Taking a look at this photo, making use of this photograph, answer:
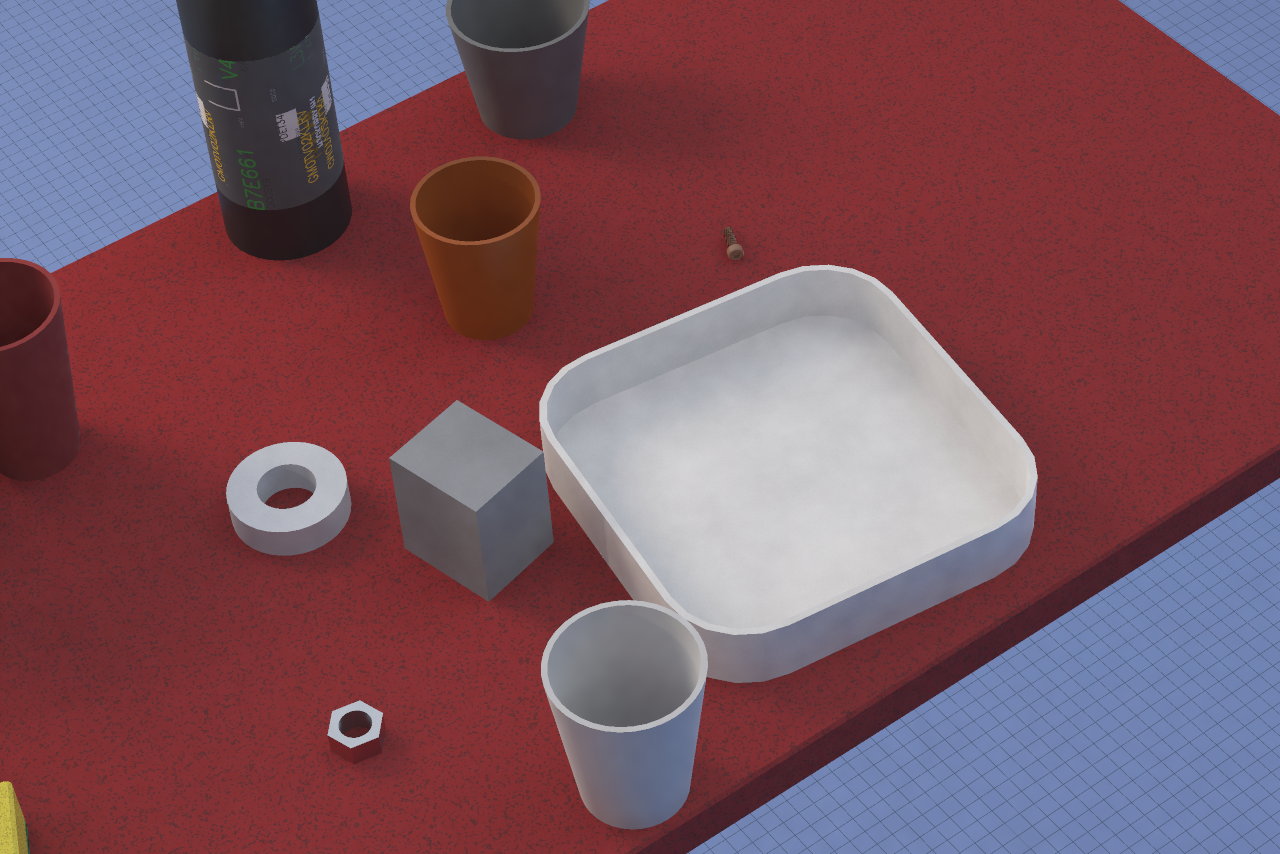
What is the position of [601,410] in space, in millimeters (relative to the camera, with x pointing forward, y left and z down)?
(1549, 21, -9)

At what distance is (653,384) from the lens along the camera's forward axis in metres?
1.561

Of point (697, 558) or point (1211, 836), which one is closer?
point (697, 558)

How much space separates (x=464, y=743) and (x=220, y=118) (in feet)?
1.317

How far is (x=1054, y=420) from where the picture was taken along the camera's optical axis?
153.1 cm

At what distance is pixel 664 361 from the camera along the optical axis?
155.9cm

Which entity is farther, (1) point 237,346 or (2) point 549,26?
(2) point 549,26

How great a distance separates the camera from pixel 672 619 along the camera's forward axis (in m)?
1.332

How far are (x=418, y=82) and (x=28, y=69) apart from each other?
457 mm

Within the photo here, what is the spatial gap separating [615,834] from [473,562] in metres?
0.171

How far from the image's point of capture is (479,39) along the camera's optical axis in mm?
1717

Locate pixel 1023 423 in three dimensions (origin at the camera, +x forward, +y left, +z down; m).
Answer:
(1.531, -0.208, -0.002)

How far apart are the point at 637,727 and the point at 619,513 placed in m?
0.229

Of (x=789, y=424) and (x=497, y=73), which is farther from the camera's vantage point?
(x=497, y=73)

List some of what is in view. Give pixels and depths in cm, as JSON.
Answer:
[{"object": "cup", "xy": [483, 270], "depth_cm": 154.5}, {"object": "tray", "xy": [788, 468], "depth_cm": 151.3}]

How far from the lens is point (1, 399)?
1.482 metres

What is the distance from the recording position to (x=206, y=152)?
123.40 inches

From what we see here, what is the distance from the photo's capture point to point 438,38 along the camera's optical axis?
325.0cm
